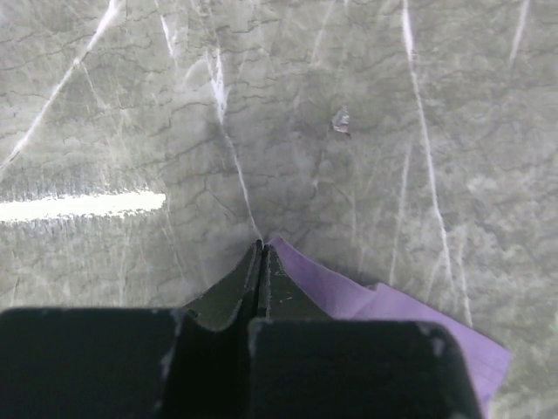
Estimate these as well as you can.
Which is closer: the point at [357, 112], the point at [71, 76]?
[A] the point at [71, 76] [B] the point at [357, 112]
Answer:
[A]
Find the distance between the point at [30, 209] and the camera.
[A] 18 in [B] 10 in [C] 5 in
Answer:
[C]
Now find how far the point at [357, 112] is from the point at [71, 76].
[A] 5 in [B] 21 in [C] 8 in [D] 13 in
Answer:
[A]
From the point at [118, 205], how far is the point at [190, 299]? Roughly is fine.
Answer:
2 in.
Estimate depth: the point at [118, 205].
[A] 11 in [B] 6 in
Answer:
[B]
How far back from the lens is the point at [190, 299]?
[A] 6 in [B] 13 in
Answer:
[A]
